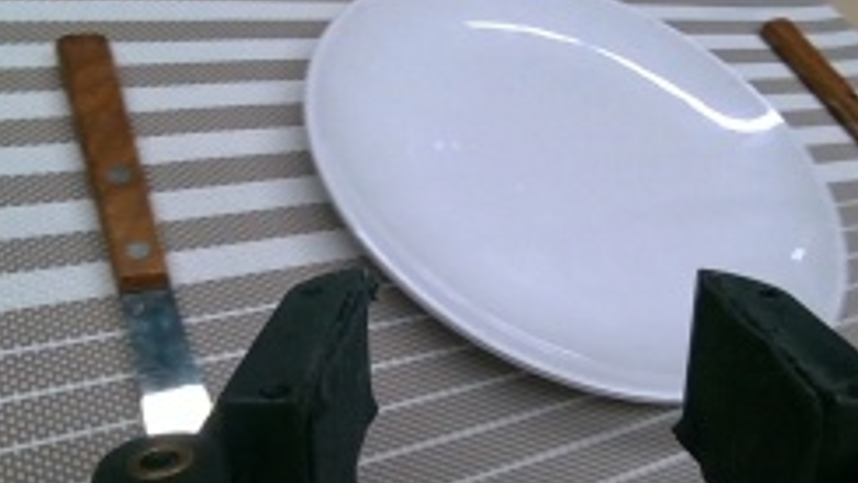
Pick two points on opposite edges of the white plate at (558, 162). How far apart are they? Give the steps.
Real size ≈ 19.4 cm
Edge pixels: (317, 57), (834, 315)
Size in the image = sqrt((834 - 317)^2 + (315 - 57)^2) = 578 px
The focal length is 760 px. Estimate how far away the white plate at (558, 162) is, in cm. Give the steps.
Depth = focal length * real size / size in the image = 760 * 19.4 / 578 = 25.5 cm
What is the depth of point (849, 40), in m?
0.42
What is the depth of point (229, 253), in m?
0.22
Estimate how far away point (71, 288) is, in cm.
19.8
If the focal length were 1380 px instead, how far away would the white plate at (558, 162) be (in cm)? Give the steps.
Depth = focal length * real size / size in the image = 1380 * 19.4 / 578 = 46.3 cm
